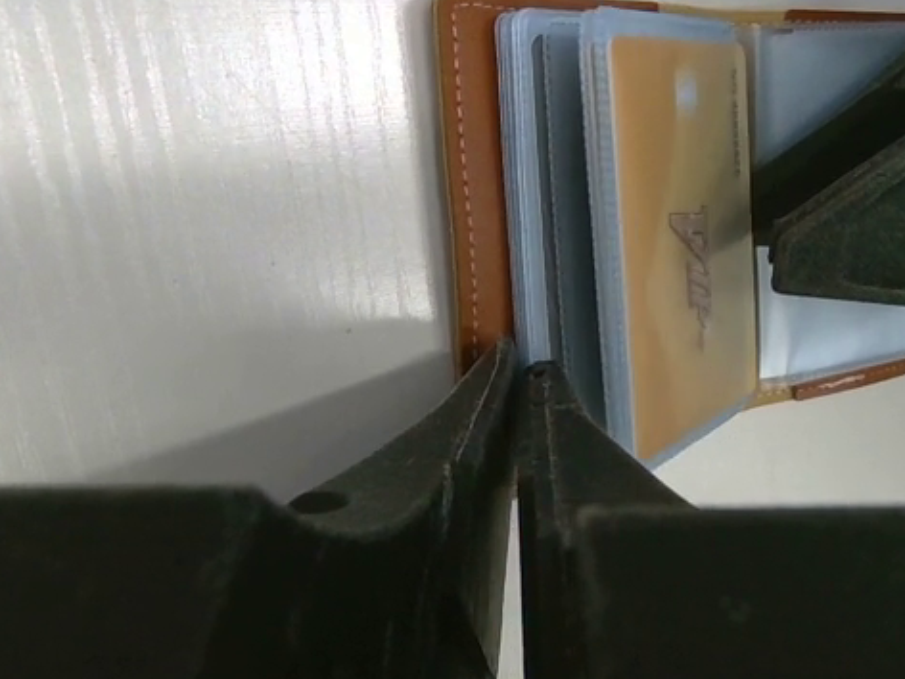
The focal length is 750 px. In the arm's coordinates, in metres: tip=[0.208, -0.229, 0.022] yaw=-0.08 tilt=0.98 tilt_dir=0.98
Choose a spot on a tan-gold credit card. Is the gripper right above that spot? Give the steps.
Tan-gold credit card: at (677, 91)
Going straight down, the gripper lands at: (515, 378)
Gap right in the image ≈ 0.036 m
Gap up in the image ≈ 0.058 m
Image right, in the arm's axes = (cos(yaw), sin(yaw)) = (cos(-0.08), sin(-0.08)) = (0.997, -0.080)
Image up, in the arm's axes = (-sin(yaw), cos(yaw)) = (0.080, 0.997)
Move = gap right × image right + gap up × image up = 0.036 × (0.997, -0.080) + 0.058 × (0.080, 0.997) = (0.041, 0.055) m
New position = tip + move = (0.208, -0.229) + (0.041, 0.055) = (0.249, -0.174) m
Distance to move = √(0.041² + 0.055²) = 0.069 m
Lined up (within 0.02 m)? 0.069 ≥ 0.02, so no
